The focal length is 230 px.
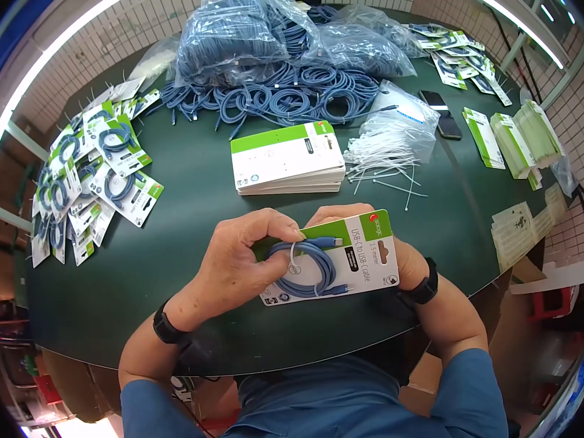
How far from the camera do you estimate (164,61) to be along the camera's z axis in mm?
523

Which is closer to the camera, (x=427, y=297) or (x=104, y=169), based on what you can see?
(x=427, y=297)

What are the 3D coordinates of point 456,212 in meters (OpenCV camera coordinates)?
(0.331, -0.012, 0.363)

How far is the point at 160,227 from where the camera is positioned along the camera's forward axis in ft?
1.277

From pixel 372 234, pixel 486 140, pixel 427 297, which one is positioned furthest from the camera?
pixel 486 140

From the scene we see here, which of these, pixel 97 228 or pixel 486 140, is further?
pixel 486 140

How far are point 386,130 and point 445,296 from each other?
31.8 cm

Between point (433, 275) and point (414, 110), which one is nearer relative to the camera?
point (433, 275)

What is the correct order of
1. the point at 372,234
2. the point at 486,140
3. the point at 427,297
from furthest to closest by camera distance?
the point at 486,140 → the point at 427,297 → the point at 372,234

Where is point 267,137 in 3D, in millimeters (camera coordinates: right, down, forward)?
(-44, -143, 375)

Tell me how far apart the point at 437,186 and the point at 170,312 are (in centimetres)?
50.0

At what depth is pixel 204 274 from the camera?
0.209m

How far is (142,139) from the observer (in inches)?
17.81

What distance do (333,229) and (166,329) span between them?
0.228 metres

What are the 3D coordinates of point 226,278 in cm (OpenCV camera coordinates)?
(-6.3, 5.7, 20.3)

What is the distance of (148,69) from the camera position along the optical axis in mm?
520

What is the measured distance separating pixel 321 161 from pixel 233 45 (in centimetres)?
30.7

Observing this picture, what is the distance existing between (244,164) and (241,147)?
3.7cm

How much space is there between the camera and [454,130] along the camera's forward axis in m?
0.407

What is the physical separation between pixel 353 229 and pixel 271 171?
0.596 feet

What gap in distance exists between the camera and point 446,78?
491mm

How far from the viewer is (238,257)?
0.203 metres

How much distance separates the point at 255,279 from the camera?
0.695ft
